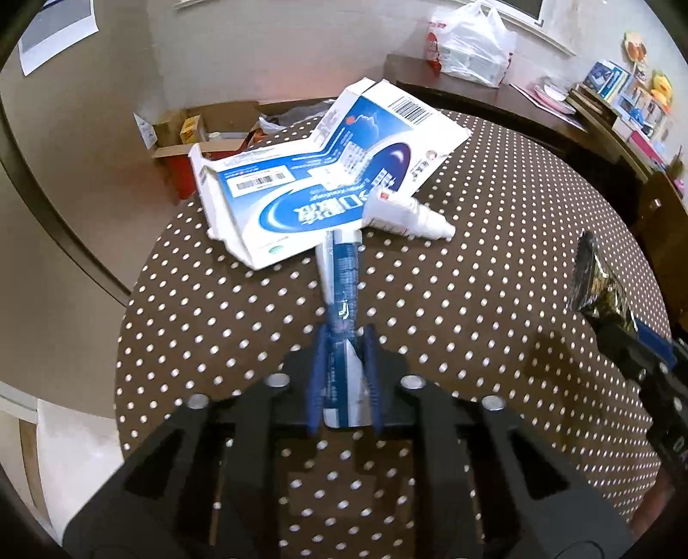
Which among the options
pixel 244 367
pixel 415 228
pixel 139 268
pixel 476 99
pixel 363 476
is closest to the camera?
pixel 363 476

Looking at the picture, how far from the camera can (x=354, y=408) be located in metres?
0.103

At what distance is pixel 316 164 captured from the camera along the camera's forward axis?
0.661ft

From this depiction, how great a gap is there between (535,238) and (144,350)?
0.290 m

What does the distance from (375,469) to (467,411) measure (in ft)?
0.205

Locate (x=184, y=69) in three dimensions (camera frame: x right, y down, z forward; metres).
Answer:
(-0.709, -0.862, 0.755)

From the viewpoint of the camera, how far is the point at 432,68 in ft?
2.160

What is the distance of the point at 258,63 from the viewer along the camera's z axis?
2.600 ft

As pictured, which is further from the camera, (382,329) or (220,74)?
(220,74)

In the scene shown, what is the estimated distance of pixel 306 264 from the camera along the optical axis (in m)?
0.153

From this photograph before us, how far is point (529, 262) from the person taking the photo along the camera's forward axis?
0.544 ft

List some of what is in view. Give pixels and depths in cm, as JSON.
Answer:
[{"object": "flattened box", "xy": [327, 181], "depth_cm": 18.9}, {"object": "dotted table", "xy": [473, 301], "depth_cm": 14.6}]

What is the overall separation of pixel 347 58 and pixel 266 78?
13.47 inches

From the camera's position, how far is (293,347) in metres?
0.127

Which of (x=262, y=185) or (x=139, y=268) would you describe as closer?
(x=262, y=185)

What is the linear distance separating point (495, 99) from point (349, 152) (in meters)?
0.694

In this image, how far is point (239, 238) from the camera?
145mm

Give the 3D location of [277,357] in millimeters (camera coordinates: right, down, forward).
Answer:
(-34, 45, 123)
